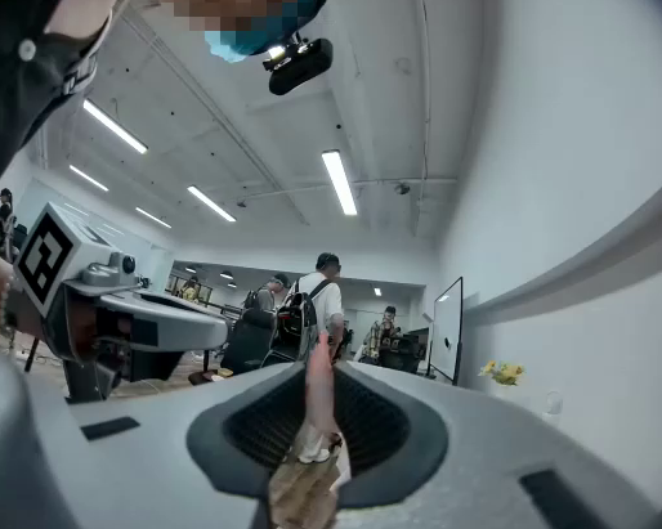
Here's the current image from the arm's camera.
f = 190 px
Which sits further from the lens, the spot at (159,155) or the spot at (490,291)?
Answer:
the spot at (159,155)
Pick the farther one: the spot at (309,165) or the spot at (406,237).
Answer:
the spot at (406,237)
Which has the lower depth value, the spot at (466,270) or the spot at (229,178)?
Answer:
the spot at (466,270)
